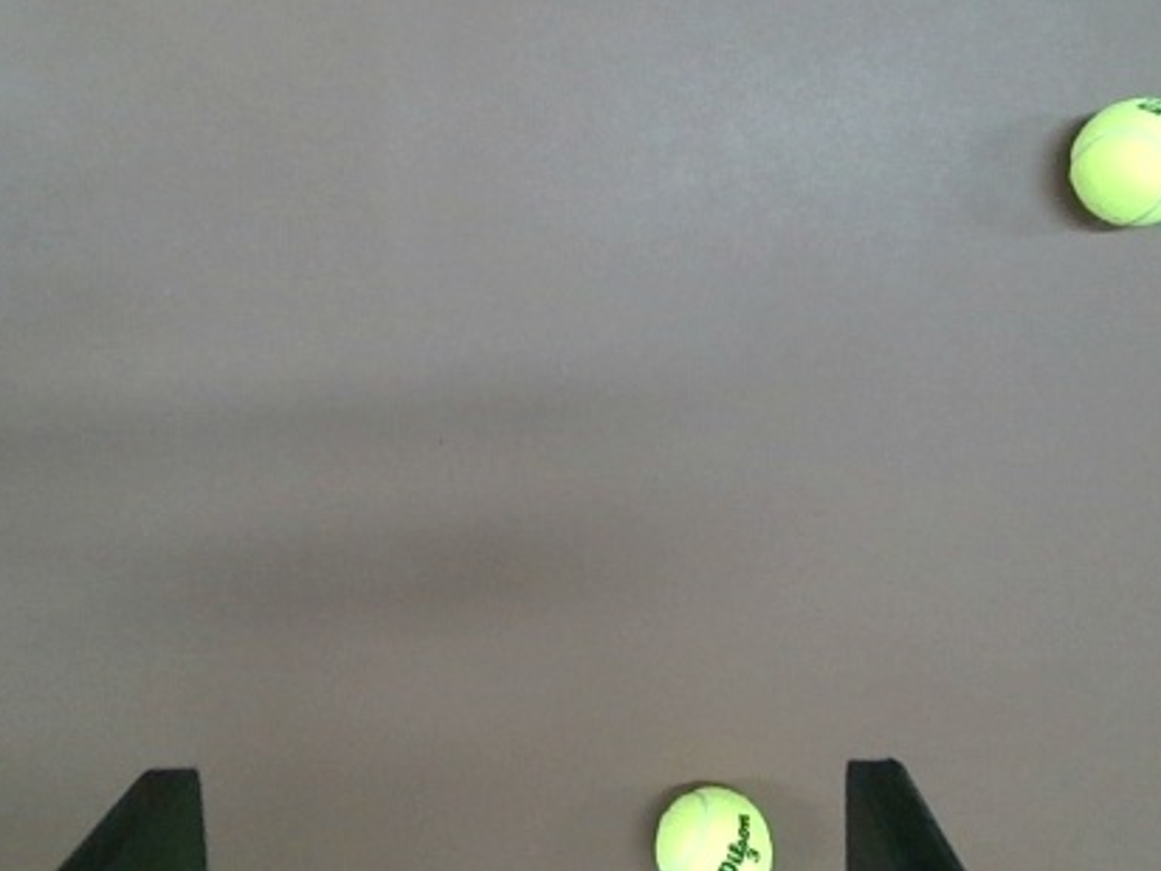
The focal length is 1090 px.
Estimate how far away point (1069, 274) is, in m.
0.61
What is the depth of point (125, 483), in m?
0.65
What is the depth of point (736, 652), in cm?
65.3
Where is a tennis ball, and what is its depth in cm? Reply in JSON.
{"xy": [711, 847], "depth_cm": 61.0}
